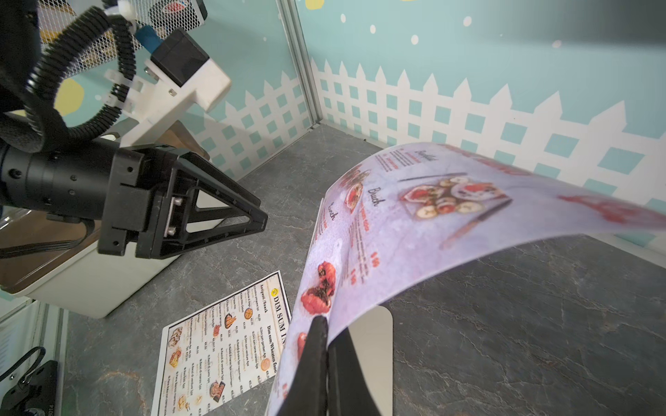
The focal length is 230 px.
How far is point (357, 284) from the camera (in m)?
0.076
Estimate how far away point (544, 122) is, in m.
0.340
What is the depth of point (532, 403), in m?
0.243
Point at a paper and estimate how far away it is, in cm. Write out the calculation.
Location: (220, 350)
Opposite edges: (199, 310), (241, 393)
Size in pixels = √((241 − 199)² + (393 − 310)²) = 93 px
Real size ≈ 14.6 cm
Distance from the camera = focal length × real size ÷ size in pixels = 230 × 14.6 ÷ 93 = 36.1 cm
